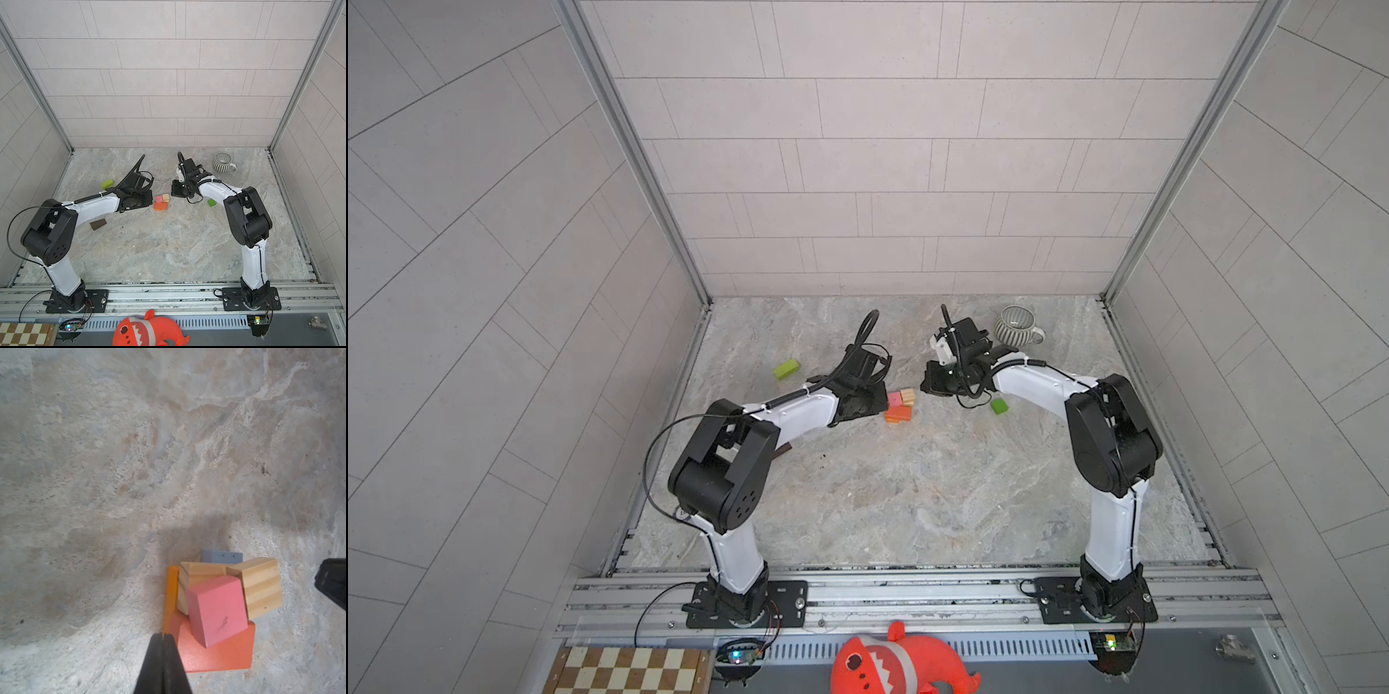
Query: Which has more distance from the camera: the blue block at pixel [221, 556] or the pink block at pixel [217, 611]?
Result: blue block
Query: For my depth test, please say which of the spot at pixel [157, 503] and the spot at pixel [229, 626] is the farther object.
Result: spot at pixel [157, 503]
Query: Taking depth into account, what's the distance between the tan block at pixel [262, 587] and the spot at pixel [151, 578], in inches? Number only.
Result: 2.9
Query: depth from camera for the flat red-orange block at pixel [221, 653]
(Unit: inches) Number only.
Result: 4.9
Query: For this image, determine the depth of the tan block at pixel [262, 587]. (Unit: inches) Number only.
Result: 4.9
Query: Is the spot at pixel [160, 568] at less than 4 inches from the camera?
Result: no
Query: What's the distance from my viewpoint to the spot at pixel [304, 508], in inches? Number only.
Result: 8.5
